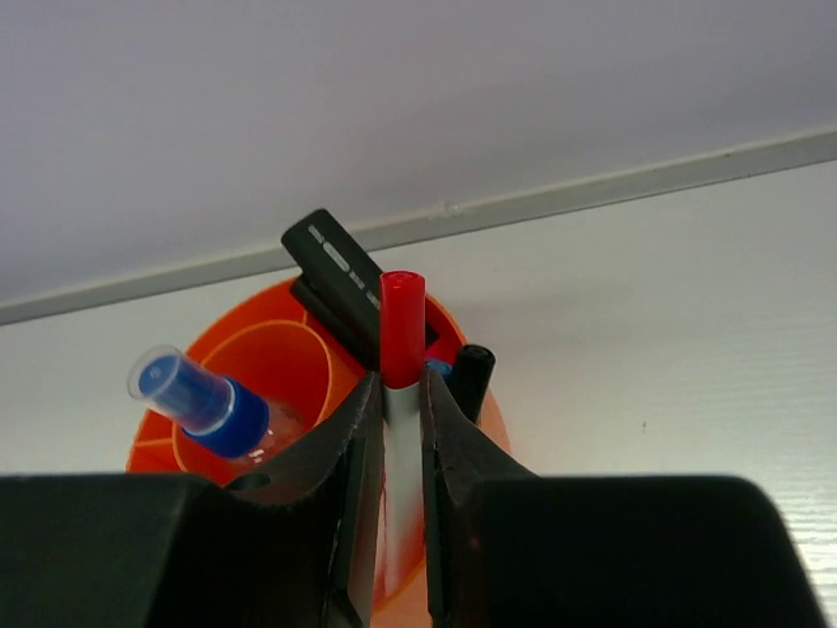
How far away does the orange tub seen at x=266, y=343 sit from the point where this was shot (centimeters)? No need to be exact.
20 centimeters.

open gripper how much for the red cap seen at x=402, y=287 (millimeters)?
12 millimeters.

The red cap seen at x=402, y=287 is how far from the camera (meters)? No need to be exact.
0.14 meters.

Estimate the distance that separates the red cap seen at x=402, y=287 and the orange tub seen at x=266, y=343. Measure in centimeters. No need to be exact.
8 centimeters.

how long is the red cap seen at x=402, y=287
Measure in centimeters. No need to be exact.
3 centimeters.

